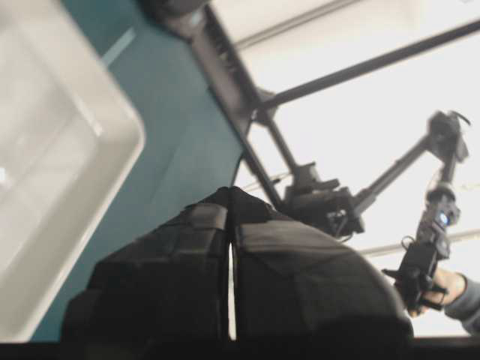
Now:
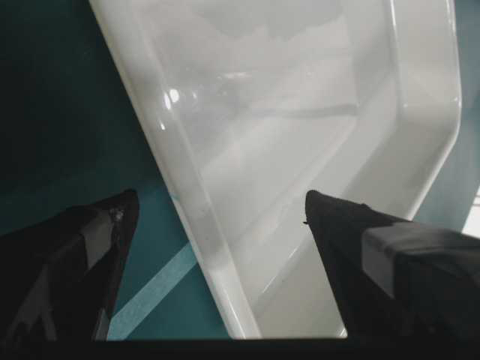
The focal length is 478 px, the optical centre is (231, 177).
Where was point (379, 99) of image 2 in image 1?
[67, 136]
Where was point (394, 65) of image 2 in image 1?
[75, 110]
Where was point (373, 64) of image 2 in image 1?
[50, 115]
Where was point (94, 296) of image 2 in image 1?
out of view
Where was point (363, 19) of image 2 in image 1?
[24, 87]
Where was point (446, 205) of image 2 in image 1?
[188, 194]
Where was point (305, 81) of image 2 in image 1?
out of view
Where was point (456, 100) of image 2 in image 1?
[130, 119]
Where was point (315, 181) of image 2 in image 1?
[16, 207]
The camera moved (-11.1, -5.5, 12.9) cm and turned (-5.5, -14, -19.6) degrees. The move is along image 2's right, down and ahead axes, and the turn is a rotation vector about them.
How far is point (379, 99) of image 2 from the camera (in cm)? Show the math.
In image 1: (67, 136)
Lens distortion: small
Without the rotation = (67, 136) rotated by (5.5, 14, 19.6) degrees = (216, 61)
Shift in x = 216 - 379 = -163 px
Pixels from centre = 216 - 231 = -15 px
Depth = (focal length * move right - pixels from centre * move ahead) / shift = (478 * (-11.1) - (-15) * 12.9) / (-163) = (-5305.8 - (-193.5)) / (-163) = -5112.3 / (-163) = 31.4 cm
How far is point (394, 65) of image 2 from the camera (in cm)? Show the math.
In image 1: (75, 110)
Lens distortion: small
Without the rotation = (75, 110) rotated by (5.5, 14, 19.6) degrees = (231, 38)
Shift in x = 231 - 394 = -163 px
Pixels from centre = 231 - 231 = 0 px
Depth = (focal length * move right - pixels from centre * move ahead) / shift = (478 * (-11.1) - 0 * 12.9) / (-163) = (-5305.8 - 0) / (-163) = -5305.8 / (-163) = 32.6 cm
